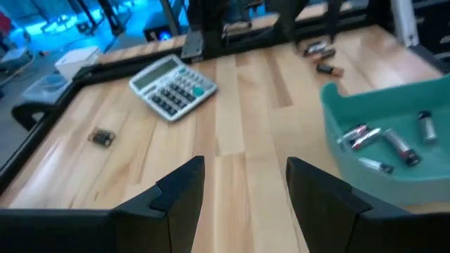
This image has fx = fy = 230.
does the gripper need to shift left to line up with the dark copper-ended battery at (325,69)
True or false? False.
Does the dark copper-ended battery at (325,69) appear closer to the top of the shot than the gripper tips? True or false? True.
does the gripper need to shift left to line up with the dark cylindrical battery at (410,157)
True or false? False.
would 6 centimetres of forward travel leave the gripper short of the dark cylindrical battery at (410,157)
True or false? True.
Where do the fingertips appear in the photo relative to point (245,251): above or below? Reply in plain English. In the photo, the fingertips are above point (245,251).
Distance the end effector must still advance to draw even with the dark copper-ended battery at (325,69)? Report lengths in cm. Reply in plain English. It's 33.1 centimetres.
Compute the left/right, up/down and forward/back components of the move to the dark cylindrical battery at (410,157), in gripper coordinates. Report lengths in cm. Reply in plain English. You'd move 19.9 centimetres right, 6.3 centimetres down and 13.6 centimetres forward.
